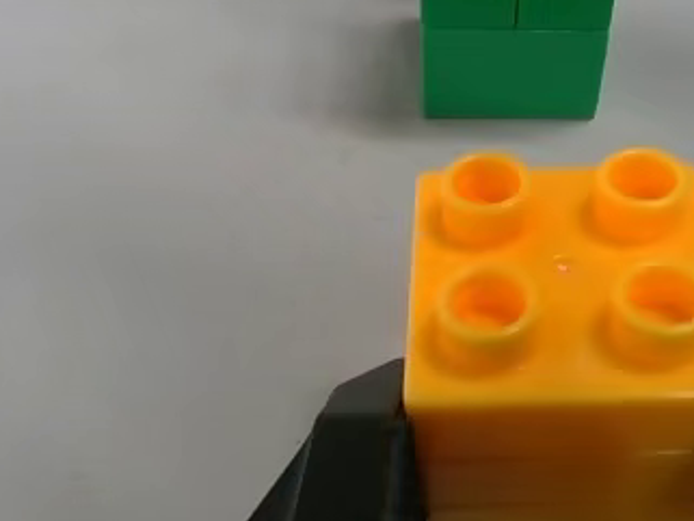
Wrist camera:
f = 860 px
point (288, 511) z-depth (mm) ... 71
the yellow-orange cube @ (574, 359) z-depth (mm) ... 76
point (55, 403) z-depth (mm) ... 113
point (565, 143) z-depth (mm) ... 140
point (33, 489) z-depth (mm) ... 105
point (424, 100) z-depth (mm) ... 146
